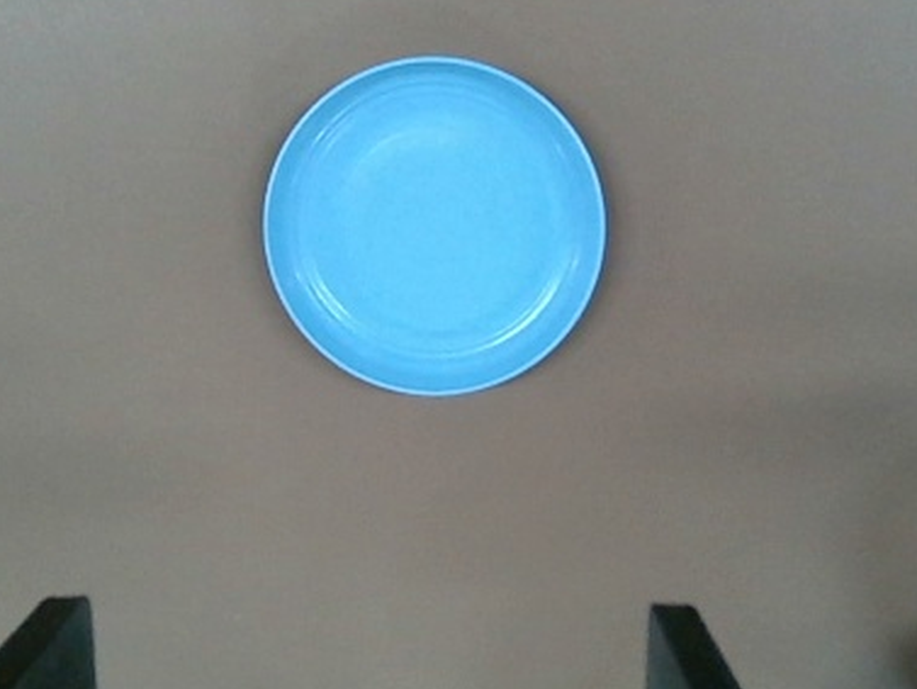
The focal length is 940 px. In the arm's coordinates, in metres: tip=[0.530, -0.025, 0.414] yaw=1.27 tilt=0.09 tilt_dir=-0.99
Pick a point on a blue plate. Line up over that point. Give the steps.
Blue plate: pixel (431, 213)
Where the gripper would land: (457, 253)
Error right in the picture ~ -0.015 m
Error up in the picture ~ 0.025 m
Picture right, in the arm's axes = (cos(yaw), sin(yaw)) = (cos(1.27), sin(1.27)) = (0.296, 0.955)
Picture up, in the arm's axes = (-sin(yaw), cos(yaw)) = (-0.955, 0.296)
Move = error right * picture right + error up * picture up = -0.015 * (0.296, 0.955) + 0.025 * (-0.955, 0.296) = (-0.028, -0.007) m
Target = tip + move = (0.530, -0.025) + (-0.028, -0.007) = (0.502, -0.032) m
Distance to move = sqrt((-0.028)**2 + (-0.007)**2) = 0.029 m
Lined up to begin with (within 0.02 m)? 0.029 >= 0.02, so no
